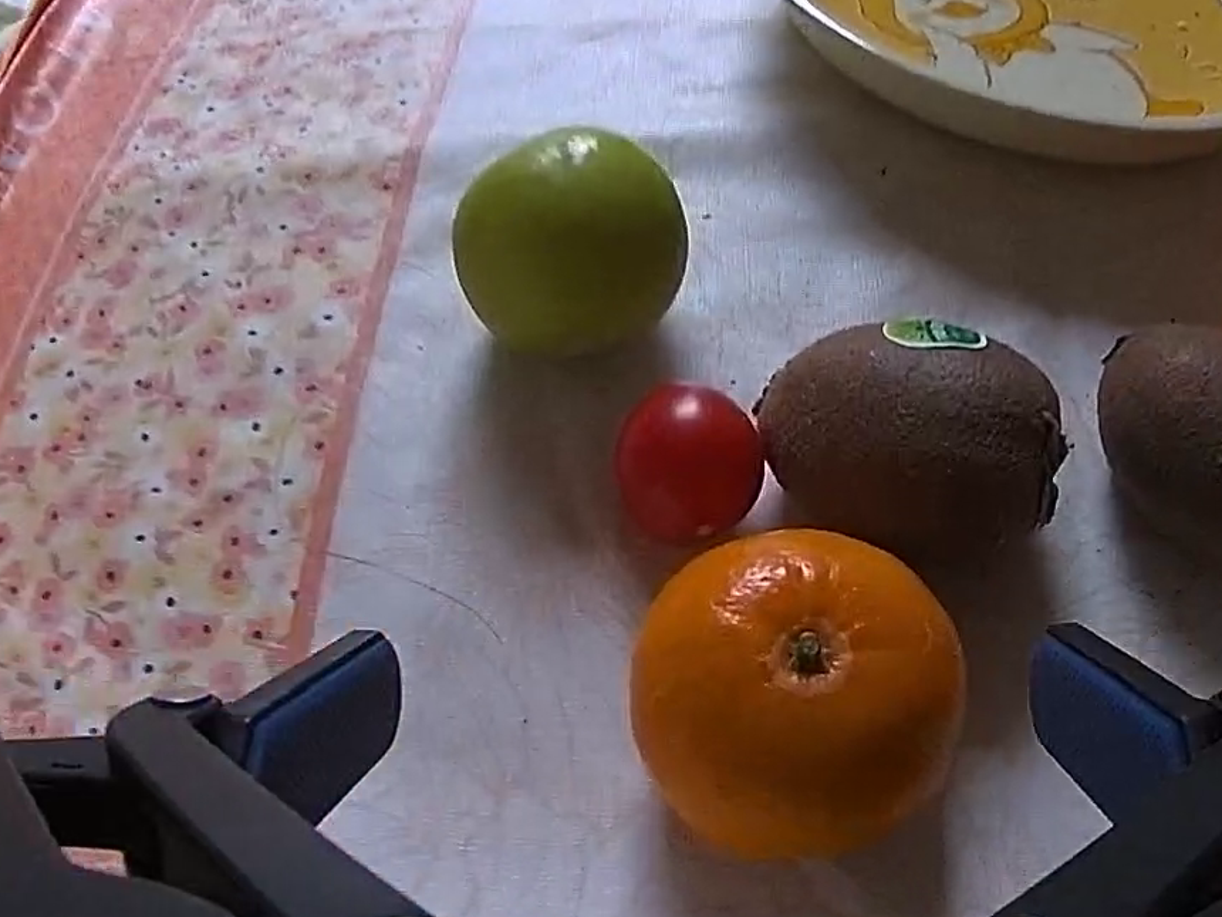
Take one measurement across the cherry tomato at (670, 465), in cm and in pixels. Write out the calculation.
True span ≈ 3.0 cm
Edge pixels: (613, 465), (765, 465)
Span in pixels = 765 − 613 = 152 px
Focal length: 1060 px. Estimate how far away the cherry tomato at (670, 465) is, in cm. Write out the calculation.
Distance = focal length × true span / span in pixels = 1060 × 3.0 / 152 = 20.9 cm
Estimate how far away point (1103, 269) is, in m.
0.269
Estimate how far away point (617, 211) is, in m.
0.225
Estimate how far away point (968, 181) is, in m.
0.288
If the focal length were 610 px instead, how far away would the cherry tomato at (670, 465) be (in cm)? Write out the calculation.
Distance = focal length × true span / span in pixels = 610 × 3.0 / 152 = 12.0 cm
